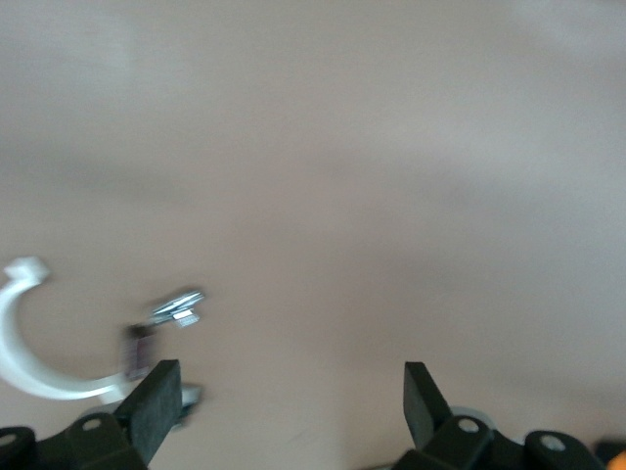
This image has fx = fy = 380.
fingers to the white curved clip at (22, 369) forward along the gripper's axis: 27.1 cm.
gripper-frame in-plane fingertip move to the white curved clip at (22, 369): 33.7 cm to the left / 11.6 cm down.
